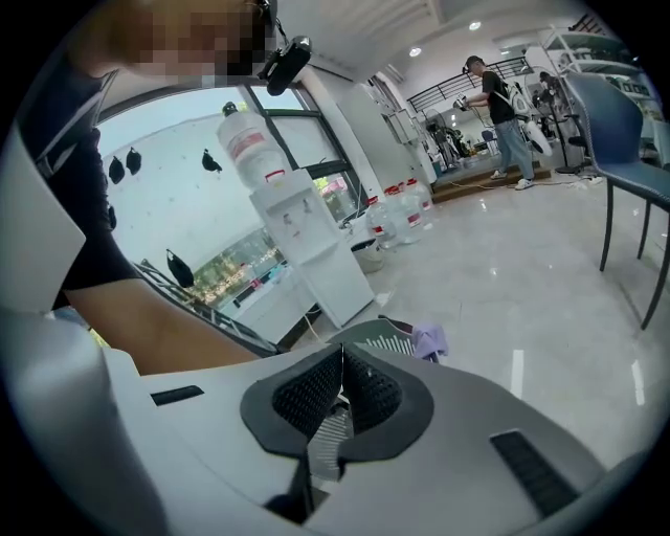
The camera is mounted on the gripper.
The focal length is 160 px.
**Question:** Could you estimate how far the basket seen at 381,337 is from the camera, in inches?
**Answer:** About 15.5 inches

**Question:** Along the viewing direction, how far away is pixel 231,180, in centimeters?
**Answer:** About 103.4 centimeters

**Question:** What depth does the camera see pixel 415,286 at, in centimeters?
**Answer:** About 88.2 centimeters

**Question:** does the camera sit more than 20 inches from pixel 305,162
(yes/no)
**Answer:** Yes

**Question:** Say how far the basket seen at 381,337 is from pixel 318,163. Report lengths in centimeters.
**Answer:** About 187.0 centimeters

